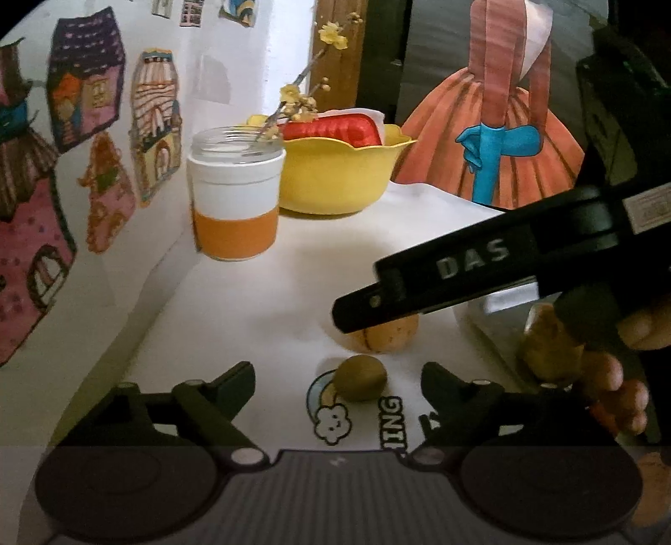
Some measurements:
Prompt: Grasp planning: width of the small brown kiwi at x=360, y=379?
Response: Something like 3.0 cm.

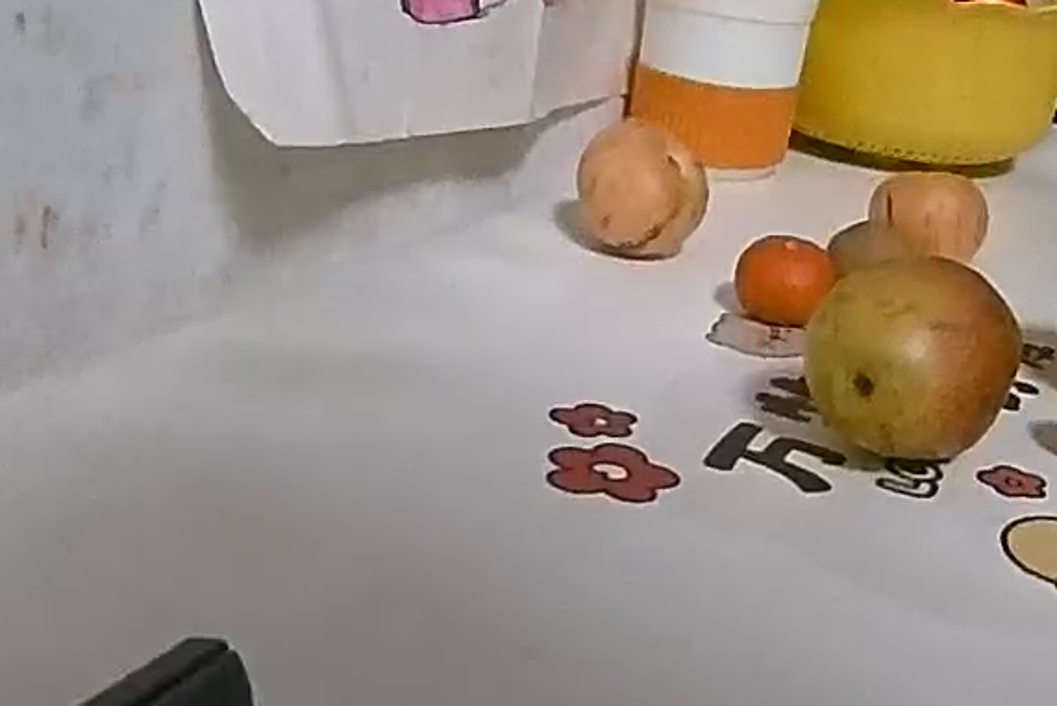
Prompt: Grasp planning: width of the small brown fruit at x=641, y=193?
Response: Something like 4.7 cm.

